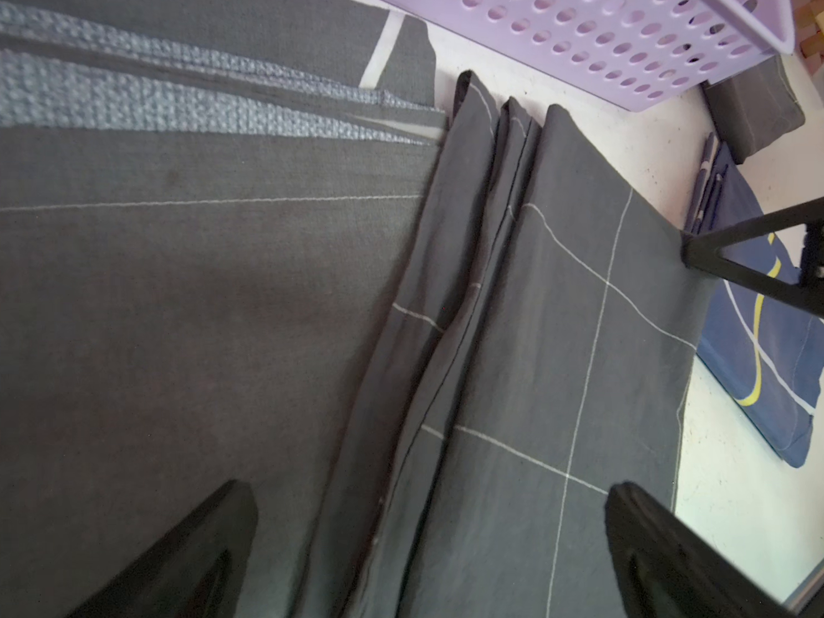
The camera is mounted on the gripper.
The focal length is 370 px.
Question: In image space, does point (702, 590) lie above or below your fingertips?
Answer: In the image, point (702, 590) is below the fingertips.

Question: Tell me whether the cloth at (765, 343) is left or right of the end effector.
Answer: Confirmed: right.

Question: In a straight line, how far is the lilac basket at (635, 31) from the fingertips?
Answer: 0.221 meters in a straight line.

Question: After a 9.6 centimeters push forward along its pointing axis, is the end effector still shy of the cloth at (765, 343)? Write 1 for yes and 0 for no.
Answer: 1

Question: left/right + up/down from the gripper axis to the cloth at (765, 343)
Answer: It's 0.293 meters to the right and 0.093 meters down.

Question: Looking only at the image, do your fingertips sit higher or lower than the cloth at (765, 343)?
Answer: In the image, the fingertips appear lower than the cloth at (765, 343).

